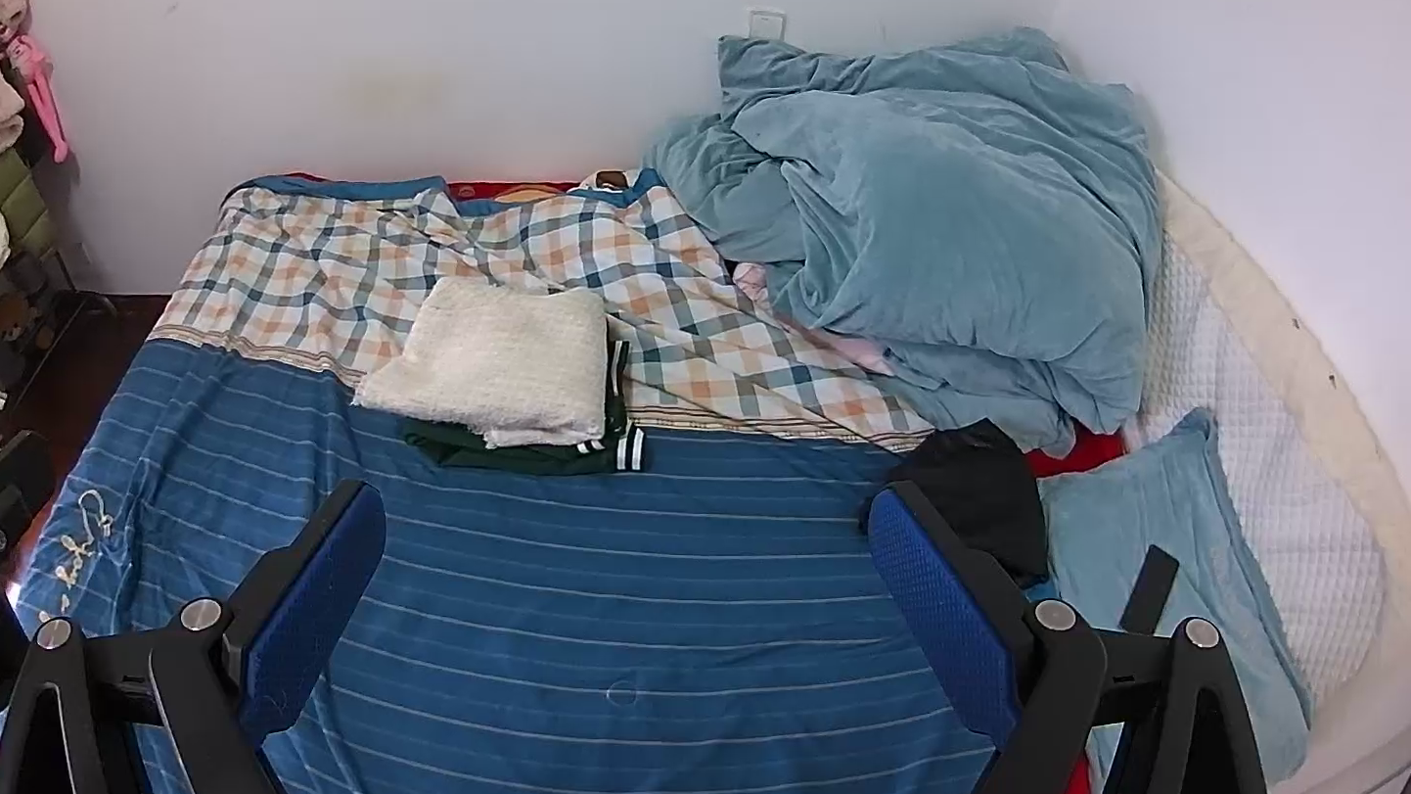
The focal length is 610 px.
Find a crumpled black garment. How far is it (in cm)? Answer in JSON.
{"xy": [987, 490], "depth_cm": 80.4}
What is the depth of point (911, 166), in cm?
91.0
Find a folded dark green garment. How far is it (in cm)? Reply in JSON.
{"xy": [531, 451], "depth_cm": 90.6}
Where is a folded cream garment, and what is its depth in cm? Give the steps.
Position in the image: (492, 369)
Opposite edges: (399, 353), (607, 373)
Size in pixels = √((607 − 399)² + (373 − 353)²) = 209 px
Physical size ≈ 35.3 cm
Distance = focal length × physical size / size in pixels = 610 × 35.3 / 209 = 103.0 cm
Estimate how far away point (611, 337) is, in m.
1.077
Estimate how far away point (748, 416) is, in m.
0.991
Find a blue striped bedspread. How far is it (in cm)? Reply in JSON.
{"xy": [612, 629], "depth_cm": 71.3}
